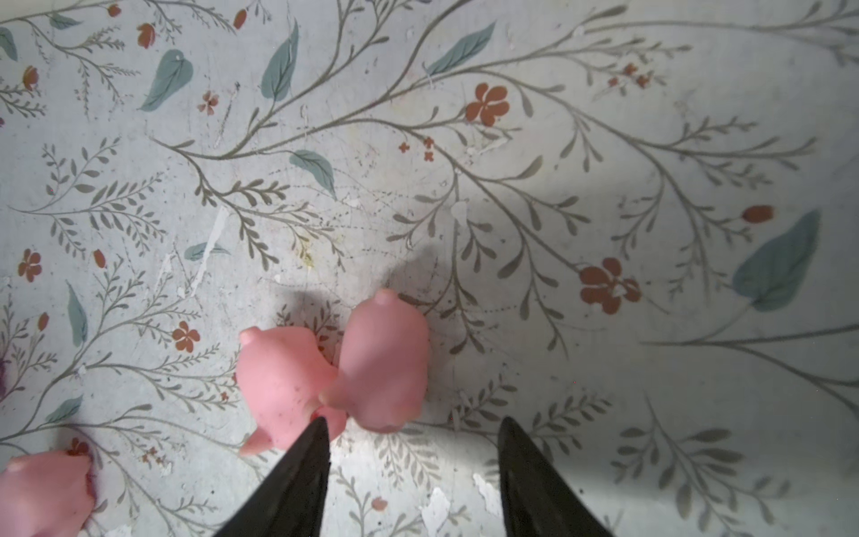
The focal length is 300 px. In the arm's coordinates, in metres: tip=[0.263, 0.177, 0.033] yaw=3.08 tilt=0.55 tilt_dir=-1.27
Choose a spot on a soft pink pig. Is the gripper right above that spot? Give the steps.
Soft pink pig: at (377, 388)
Where the gripper would land: (413, 427)
Gap right in the image ≈ -0.011 m
Gap up in the image ≈ 0.012 m
Image right, in the arm's axes = (cos(yaw), sin(yaw)) = (cos(3.08), sin(3.08)) = (-0.998, 0.062)
Image up, in the arm's axes = (-sin(yaw), cos(yaw)) = (-0.062, -0.998)
Move = gap right × image right + gap up × image up = -0.011 × (-0.998, 0.062) + 0.012 × (-0.062, -0.998) = (0.010, -0.013) m
New position = tip + move = (0.263, 0.177) + (0.010, -0.013) = (0.273, 0.164) m
Distance to move = √(0.010² + (-0.013)²) = 0.016 m
Lined up (within 0.02 m)? 0.016 < 0.02, so yes
